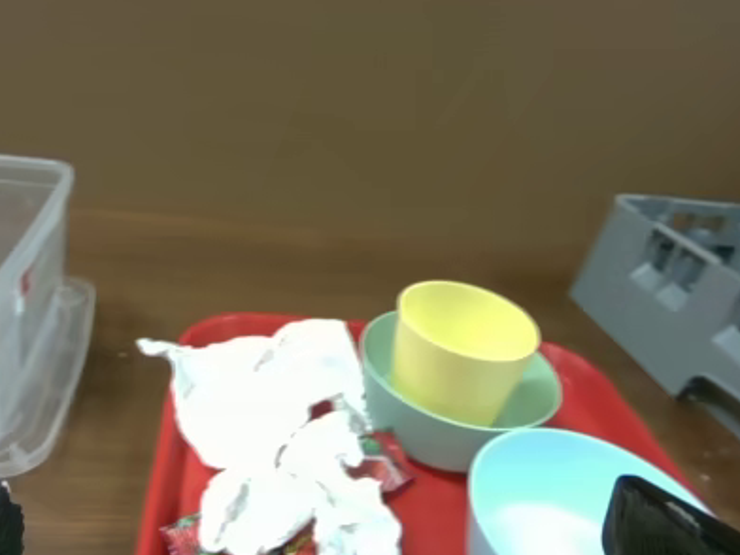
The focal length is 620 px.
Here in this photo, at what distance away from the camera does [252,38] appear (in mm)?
535

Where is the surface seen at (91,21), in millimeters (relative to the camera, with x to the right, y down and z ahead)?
(-234, -215, 497)

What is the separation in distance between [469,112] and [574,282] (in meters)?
0.194

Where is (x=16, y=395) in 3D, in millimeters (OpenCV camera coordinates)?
(-192, 64, 313)

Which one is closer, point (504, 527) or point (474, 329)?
point (504, 527)

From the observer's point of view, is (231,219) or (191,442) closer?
(191,442)

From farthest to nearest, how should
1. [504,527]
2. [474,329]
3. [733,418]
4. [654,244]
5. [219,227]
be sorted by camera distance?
[219,227]
[654,244]
[733,418]
[474,329]
[504,527]

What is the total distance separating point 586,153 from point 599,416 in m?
0.337

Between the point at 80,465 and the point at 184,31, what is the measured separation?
1.235 ft

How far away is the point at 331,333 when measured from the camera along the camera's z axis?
1.400 ft

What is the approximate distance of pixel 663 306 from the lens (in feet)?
1.628

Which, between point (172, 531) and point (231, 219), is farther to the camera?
point (231, 219)

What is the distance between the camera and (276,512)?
27.6 cm

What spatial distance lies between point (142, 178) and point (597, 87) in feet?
1.500

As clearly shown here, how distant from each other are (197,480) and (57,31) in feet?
1.314

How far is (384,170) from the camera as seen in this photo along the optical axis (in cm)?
62.4

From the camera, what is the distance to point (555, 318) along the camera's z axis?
1.826ft

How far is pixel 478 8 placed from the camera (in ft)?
1.875

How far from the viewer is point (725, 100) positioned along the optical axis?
680 mm

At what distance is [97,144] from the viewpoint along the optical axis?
1.778 feet

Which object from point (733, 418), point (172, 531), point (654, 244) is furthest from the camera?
point (654, 244)

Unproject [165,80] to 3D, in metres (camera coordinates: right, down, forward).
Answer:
(-0.183, -0.175, 0.532)

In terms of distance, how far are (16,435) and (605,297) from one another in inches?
18.57
